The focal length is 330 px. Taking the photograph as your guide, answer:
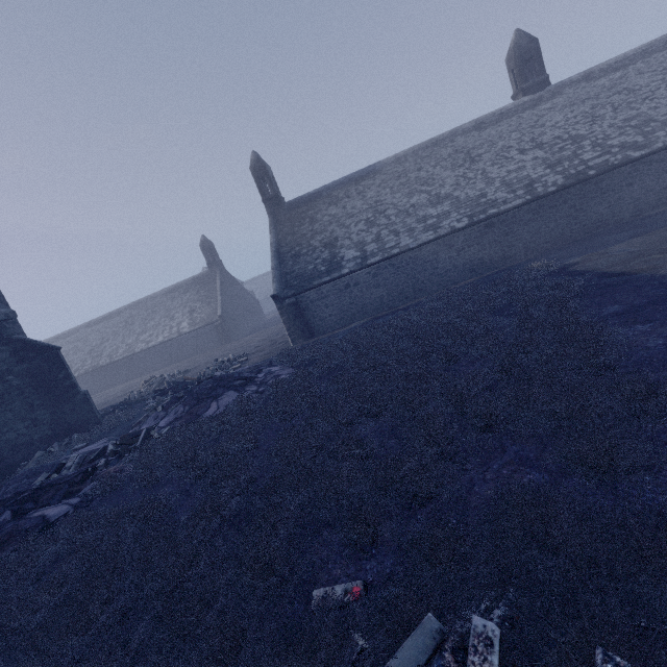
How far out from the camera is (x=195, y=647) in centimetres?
346

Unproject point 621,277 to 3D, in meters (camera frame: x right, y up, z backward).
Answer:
(8.51, 1.65, -9.84)

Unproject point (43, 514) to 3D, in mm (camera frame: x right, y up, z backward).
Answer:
(-7554, -4706, -8680)

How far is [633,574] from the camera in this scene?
2625 mm

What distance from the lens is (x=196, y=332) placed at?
37.9 metres

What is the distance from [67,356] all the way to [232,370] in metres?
37.1

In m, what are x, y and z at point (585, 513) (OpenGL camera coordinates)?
(2.53, -1.81, -3.36)

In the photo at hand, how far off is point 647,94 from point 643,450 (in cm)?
2545

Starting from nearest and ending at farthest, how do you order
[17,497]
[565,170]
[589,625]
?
[589,625] → [17,497] → [565,170]

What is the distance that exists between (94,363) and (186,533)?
145 ft

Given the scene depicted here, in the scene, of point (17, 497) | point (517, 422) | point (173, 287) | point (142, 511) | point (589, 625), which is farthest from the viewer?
point (173, 287)

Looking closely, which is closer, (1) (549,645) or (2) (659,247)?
(1) (549,645)

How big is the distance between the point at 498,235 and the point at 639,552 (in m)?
18.3

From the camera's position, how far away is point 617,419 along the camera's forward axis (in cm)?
418

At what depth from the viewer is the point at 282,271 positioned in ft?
68.6

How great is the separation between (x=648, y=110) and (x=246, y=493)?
88.0 feet

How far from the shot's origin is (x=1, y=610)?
531 cm

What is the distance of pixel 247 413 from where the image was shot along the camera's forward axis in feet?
32.7

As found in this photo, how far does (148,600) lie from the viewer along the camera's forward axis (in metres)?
4.35

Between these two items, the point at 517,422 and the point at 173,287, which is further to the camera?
the point at 173,287

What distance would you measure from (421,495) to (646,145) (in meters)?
22.5

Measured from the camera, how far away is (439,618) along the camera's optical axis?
3.01 m

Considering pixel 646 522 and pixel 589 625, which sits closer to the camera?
pixel 589 625
